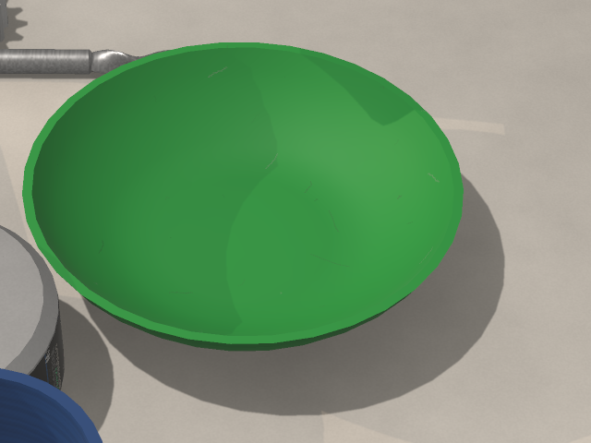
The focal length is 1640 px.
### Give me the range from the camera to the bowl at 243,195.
~54.9 centimeters

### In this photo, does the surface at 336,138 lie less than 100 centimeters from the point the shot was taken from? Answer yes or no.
yes

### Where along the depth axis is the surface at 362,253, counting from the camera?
~53.0 centimeters

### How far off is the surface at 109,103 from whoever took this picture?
~55.1 centimeters

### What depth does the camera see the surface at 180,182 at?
~55.3 centimeters

